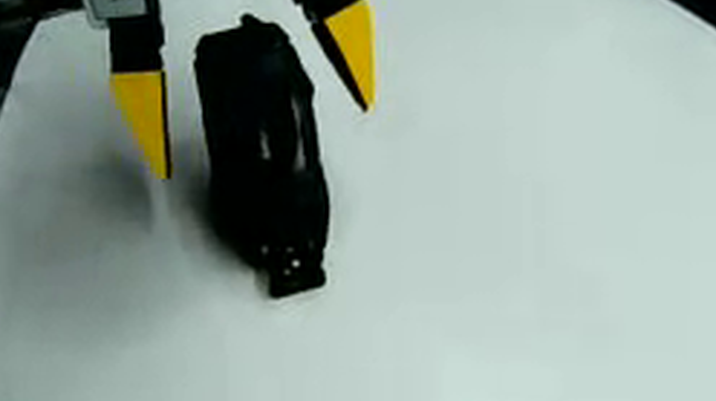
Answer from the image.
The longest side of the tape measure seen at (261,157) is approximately 13 cm.
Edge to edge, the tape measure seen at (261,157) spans 5 cm.
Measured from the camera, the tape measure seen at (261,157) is 24 cm away.
